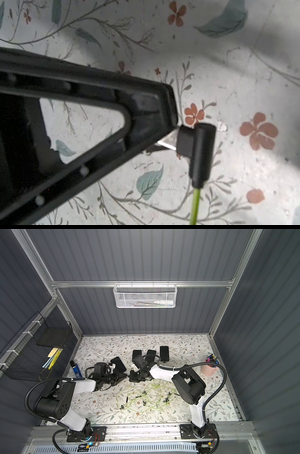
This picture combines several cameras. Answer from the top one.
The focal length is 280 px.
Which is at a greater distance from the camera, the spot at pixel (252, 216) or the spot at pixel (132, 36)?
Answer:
the spot at pixel (132, 36)
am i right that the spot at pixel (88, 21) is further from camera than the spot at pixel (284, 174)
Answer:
yes
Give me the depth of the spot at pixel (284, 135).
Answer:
11.0 centimetres
